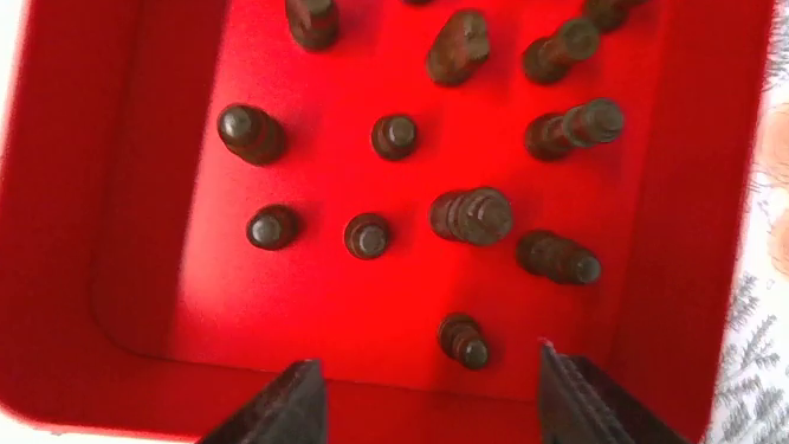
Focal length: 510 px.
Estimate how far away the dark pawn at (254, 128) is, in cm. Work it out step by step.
Actual size ≈ 1.4 cm
Edge pixels: (237, 154), (265, 113)
Size in pixels = √((265 − 237)² + (154 − 113)²) = 50 px
Distance from the camera = focal length × actual size / size in pixels = 510 × 1.4 / 50 = 14.3 cm
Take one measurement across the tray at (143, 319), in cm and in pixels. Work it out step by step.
Actual size ≈ 18.5 cm
Edge pixels: (6, 136), (741, 203)
Size in pixels = √((741 − 6)² + (203 − 136)²) = 738 px
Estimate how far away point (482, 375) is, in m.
0.18
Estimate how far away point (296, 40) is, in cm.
16.9
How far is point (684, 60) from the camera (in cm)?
17.9
